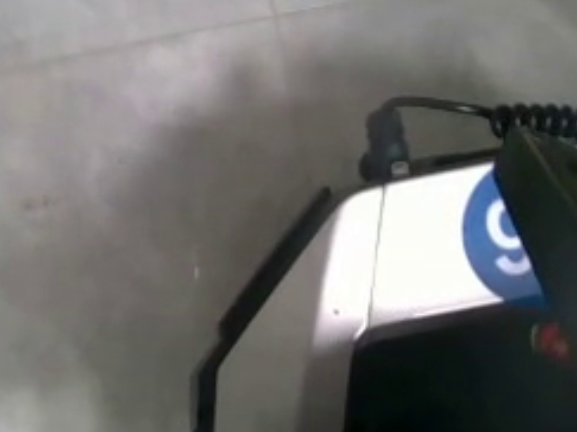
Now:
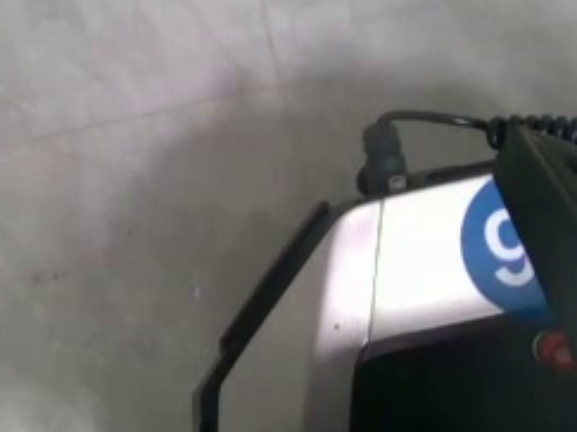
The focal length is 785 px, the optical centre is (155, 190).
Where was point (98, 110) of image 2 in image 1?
[92, 38]
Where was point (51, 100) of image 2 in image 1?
[45, 28]
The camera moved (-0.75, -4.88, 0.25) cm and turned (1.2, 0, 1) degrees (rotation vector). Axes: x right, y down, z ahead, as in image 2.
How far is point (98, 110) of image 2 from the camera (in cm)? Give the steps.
In image 1: (92, 38)
Lens distortion: small
Without the rotation = (92, 38) rotated by (-1.2, 0, -1) degrees = (90, 56)
Parallax in y = 56 - 110 = -54 px
Pixels from centre = 56 - 190 = -134 px
Depth = (focal length * move down - pixels from centre * move ahead) / parallax = (785 * (-4.88) - (-134) * 0.25) / (-54) = (-3830.8 - (-33.5)) / (-54) = -3797.3 / (-54) = 70.3 cm
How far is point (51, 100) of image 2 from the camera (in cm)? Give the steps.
In image 1: (45, 28)
Lens distortion: small
Without the rotation = (45, 28) rotated by (-1.2, 0, -1) degrees = (43, 47)
Parallax in y = 47 - 100 = -53 px
Pixels from centre = 47 - 190 = -143 px
Depth = (focal length * move down - pixels from centre * move ahead) / parallax = (785 * (-4.88) - (-143) * 0.25) / (-53) = (-3830.8 - (-35.75)) / (-53) = -3795.05 / (-53) = 71.6 cm
